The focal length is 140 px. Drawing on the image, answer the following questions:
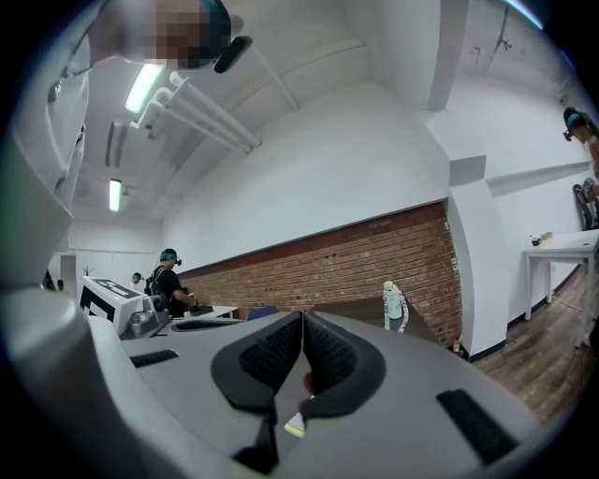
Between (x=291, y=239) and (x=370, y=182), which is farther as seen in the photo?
(x=291, y=239)

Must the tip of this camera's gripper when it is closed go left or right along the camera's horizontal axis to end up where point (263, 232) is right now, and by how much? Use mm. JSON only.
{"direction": "left", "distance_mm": 429}

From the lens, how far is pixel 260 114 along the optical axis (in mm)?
1609

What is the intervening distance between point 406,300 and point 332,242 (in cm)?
87.9

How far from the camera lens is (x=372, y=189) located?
1157 mm

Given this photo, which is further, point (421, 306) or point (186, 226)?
point (186, 226)

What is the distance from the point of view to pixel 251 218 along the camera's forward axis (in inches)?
68.47

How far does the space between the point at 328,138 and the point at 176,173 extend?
114.06 inches

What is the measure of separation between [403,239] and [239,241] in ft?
6.274

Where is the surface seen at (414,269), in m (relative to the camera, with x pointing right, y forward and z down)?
(1.054, 1.081, 0.281)

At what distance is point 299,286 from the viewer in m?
1.557

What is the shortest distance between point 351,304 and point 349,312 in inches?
7.36

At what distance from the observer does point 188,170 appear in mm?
2185

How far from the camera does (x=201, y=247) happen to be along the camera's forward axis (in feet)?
7.381

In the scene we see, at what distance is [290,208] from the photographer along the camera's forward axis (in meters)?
1.503

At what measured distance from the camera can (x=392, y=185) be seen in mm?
1082

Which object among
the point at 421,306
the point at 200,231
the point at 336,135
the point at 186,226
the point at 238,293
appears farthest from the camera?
the point at 186,226

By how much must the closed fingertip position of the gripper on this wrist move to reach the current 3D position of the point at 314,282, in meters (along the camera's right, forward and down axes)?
(0.158, 1.382, 0.409)

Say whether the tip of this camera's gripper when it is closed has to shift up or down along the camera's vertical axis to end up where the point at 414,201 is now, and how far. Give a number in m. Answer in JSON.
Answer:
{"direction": "up", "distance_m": 0.382}

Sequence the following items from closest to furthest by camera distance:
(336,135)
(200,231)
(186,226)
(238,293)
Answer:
(336,135), (238,293), (200,231), (186,226)

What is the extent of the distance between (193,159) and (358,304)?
3.312m

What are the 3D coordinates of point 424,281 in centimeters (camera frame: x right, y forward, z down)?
(115.0, 102.7, 38.5)

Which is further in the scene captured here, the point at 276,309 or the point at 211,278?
the point at 211,278

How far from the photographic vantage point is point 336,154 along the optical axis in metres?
1.316

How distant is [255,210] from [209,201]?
3.984 ft

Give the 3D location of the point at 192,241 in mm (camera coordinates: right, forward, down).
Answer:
(-2164, 2430, 45)

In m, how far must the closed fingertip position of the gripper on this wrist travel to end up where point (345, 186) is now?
1.359
